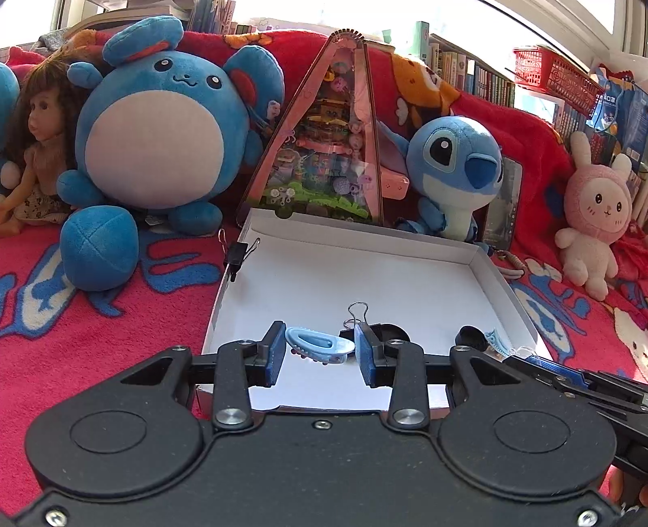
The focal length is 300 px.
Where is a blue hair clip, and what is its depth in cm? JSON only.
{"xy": [318, 345], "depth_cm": 15.2}
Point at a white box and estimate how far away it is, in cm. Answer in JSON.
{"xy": [502, 283], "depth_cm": 31.6}
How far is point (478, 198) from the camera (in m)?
0.347
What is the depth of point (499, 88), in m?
0.430
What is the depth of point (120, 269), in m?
0.216
